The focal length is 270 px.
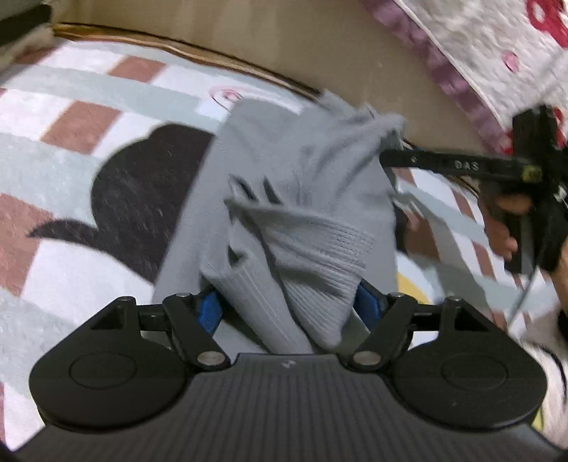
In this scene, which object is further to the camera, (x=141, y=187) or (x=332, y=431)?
(x=141, y=187)

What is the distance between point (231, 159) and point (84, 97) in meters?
0.191

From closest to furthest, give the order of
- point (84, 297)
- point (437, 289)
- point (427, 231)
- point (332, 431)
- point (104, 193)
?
1. point (332, 431)
2. point (84, 297)
3. point (104, 193)
4. point (437, 289)
5. point (427, 231)

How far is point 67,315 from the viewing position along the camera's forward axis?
11.5 centimetres

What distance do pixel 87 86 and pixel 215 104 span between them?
16.3 cm

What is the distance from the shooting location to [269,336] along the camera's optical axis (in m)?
0.139

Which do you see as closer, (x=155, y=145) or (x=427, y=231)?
(x=155, y=145)

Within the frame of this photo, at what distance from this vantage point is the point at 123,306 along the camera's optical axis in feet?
0.275

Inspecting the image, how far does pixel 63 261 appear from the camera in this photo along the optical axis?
0.130m

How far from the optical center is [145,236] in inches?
6.63

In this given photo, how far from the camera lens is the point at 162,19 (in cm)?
30.8

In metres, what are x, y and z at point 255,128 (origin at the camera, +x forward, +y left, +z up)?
(0.255, 0.031, 0.093)

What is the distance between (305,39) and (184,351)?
433 mm

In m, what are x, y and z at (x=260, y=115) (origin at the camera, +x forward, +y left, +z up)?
(0.275, 0.028, 0.115)

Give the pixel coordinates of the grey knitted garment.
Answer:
[301, 199]

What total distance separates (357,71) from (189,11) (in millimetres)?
298

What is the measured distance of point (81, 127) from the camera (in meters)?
0.185

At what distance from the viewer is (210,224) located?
18.0 centimetres
